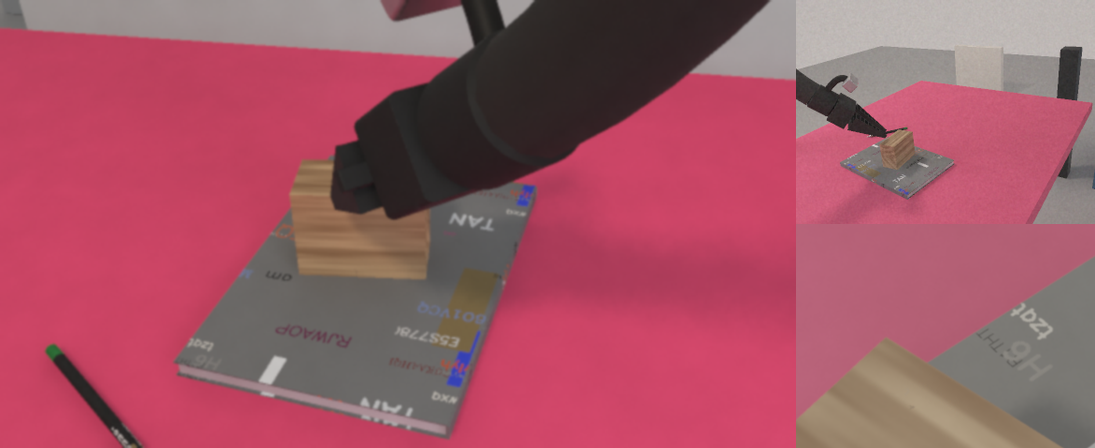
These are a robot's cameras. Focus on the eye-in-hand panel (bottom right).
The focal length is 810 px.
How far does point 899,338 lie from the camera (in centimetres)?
26.0

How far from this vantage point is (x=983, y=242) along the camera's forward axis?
287mm

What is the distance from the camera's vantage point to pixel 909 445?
153mm

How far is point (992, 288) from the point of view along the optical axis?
273mm

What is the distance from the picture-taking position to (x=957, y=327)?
0.859 feet
